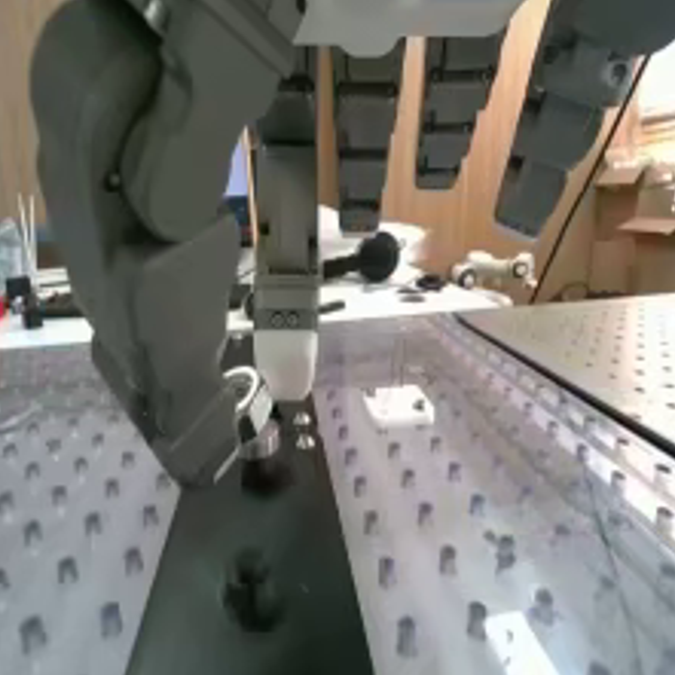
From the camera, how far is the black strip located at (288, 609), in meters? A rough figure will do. 0.13
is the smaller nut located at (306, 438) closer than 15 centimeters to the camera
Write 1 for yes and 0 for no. 0
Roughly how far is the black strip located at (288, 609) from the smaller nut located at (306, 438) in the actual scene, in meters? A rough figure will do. 0.10
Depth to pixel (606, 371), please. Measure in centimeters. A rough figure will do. 32
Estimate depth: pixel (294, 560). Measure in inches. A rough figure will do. 6
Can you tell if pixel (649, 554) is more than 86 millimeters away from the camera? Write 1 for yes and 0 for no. 1
